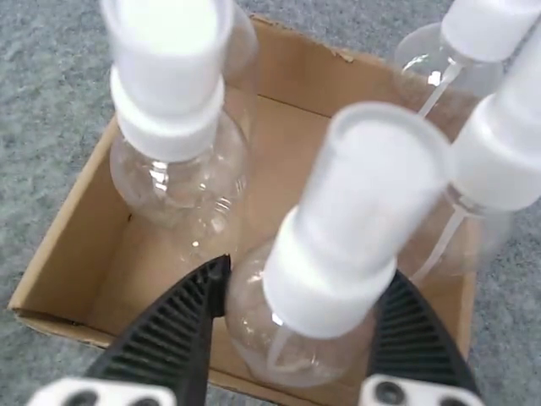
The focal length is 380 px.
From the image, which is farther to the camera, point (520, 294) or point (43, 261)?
point (520, 294)

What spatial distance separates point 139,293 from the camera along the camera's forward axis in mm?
228

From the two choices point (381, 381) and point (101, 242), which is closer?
point (381, 381)

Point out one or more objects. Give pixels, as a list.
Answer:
- capped bottle [338,245]

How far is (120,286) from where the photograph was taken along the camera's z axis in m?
0.229

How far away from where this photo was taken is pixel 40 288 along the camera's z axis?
165 millimetres

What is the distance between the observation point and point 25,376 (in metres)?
0.200

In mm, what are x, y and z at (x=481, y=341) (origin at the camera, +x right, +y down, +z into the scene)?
(122, 83, 230)

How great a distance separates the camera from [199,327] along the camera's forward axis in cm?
10.2

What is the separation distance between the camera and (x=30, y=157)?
24.4cm

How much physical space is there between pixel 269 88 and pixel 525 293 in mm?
225

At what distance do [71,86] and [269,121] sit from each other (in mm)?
141

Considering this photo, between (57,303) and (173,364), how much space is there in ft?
0.395

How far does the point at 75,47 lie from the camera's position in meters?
0.279

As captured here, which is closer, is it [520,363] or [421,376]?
[421,376]

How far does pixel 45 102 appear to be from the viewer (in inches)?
10.22

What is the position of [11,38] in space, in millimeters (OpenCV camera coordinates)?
(-196, -121, 278)

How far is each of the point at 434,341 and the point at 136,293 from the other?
189 mm
